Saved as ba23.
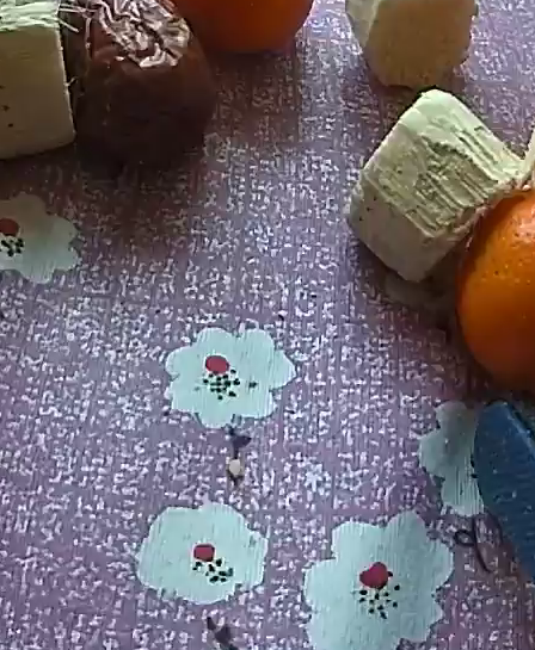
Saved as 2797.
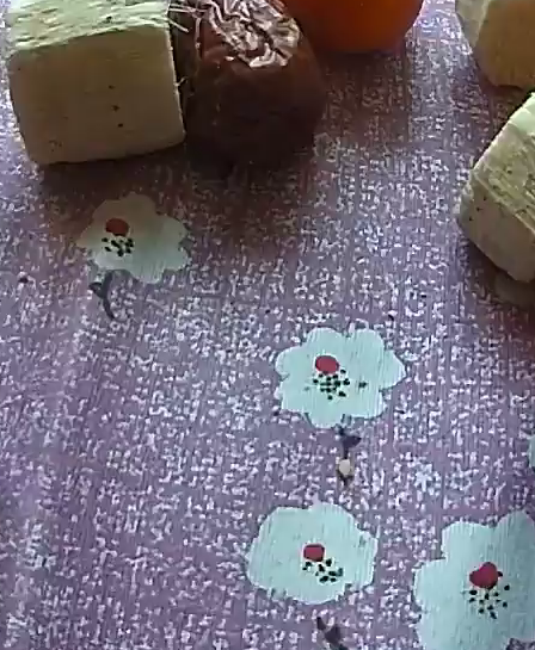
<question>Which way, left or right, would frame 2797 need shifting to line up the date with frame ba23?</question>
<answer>left</answer>
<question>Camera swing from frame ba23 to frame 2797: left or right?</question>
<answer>left</answer>
